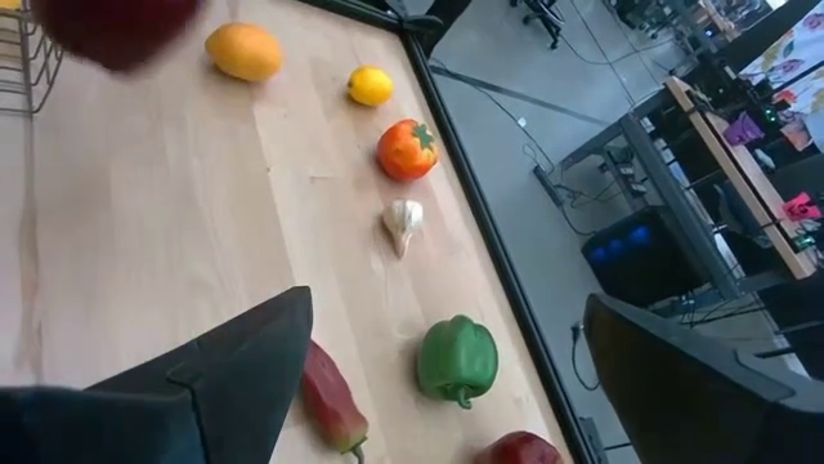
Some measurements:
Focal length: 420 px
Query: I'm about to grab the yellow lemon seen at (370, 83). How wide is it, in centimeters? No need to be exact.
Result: 6 cm
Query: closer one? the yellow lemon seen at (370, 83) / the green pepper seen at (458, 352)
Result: the green pepper
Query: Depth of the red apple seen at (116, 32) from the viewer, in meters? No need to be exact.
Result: 0.20 m
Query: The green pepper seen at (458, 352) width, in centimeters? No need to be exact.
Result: 8 cm
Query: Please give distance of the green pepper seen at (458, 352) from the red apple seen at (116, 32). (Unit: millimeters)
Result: 350 mm
